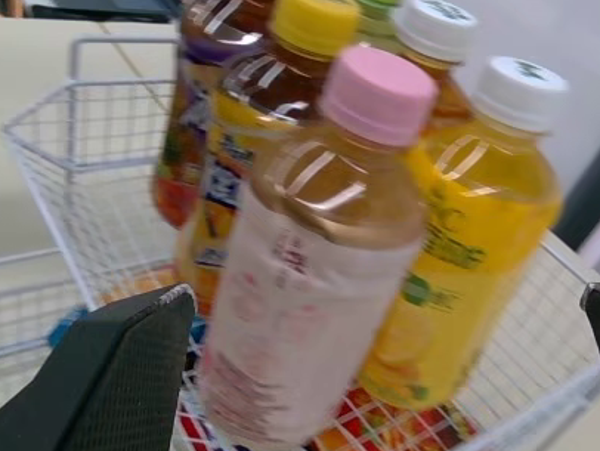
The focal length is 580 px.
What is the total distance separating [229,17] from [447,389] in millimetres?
206

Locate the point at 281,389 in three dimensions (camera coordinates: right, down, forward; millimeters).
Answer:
(-7, 65, 226)

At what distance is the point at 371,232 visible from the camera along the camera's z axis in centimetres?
18.3

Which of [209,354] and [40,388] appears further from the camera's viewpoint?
[209,354]

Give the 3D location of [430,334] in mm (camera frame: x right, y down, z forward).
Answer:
(57, 48, 248)

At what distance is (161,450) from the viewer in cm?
8.7

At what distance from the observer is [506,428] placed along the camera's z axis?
25.0 cm

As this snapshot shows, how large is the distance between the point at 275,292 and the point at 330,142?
0.054m

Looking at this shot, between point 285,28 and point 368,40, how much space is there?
3.55 inches

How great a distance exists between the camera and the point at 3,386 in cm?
39.6

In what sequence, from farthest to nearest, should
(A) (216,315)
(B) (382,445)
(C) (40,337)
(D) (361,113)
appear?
(C) (40,337) → (B) (382,445) → (A) (216,315) → (D) (361,113)

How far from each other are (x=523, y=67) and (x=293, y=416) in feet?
0.537

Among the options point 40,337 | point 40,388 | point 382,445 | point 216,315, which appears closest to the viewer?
point 40,388

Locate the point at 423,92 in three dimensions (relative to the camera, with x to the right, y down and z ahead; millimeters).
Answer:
(37, -40, 174)

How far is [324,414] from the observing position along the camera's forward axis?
0.244m

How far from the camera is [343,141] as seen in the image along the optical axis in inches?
7.33

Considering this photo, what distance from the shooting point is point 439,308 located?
0.239 m

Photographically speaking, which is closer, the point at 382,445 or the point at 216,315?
the point at 216,315

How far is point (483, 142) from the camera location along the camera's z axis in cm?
21.5

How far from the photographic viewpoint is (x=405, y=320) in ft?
0.814

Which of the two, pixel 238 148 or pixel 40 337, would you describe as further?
pixel 40 337

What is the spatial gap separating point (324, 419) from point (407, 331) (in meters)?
0.052
